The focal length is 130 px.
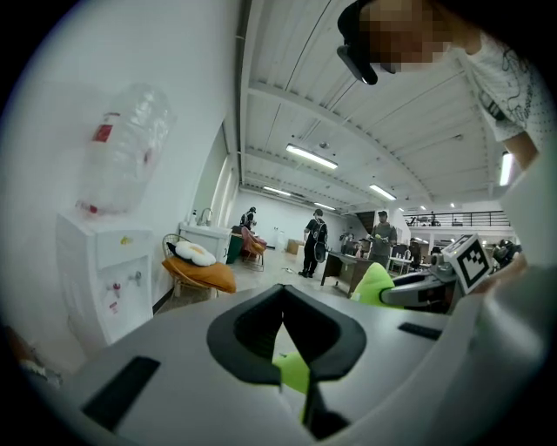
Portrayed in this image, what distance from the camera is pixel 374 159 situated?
7.939 feet

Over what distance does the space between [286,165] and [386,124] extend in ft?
8.248

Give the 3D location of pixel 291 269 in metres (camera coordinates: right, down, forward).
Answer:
(0.257, 1.253, 3.369)

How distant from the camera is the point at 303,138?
2.436 m

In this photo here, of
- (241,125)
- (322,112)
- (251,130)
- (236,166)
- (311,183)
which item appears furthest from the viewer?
(311,183)

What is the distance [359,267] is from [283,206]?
11.350 feet

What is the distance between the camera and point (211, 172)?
2134 millimetres

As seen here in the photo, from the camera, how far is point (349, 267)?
7.055 feet

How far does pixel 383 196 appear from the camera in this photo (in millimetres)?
4042

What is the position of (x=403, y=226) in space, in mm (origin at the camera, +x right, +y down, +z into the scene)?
(4924, 142, 4180)

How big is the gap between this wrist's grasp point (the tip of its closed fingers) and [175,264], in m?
0.923

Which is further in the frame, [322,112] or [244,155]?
[244,155]

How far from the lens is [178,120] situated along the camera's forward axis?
2.126 feet

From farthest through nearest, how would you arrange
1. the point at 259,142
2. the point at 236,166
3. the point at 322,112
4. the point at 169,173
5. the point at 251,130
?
the point at 236,166
the point at 259,142
the point at 251,130
the point at 322,112
the point at 169,173

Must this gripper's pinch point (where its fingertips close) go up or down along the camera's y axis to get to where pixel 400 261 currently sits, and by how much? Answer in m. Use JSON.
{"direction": "down", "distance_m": 1.258}

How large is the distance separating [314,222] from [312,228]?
0.467ft

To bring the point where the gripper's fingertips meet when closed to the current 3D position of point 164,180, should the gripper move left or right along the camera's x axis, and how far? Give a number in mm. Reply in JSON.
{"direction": "left", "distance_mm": 853}

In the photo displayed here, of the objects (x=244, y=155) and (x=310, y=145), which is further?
(x=244, y=155)

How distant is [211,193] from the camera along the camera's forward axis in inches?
97.37

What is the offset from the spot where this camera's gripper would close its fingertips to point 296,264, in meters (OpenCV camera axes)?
(0.473, 1.301, 4.006)

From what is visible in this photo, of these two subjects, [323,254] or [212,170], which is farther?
[323,254]

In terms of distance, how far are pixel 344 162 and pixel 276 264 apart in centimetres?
323.7

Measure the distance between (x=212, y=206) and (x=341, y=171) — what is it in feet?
11.415

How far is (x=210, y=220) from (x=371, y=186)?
3.872 meters

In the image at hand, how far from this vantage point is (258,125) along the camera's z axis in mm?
2269

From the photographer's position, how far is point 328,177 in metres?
3.790

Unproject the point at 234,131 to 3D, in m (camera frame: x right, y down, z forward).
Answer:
(-0.924, -1.789, 2.210)
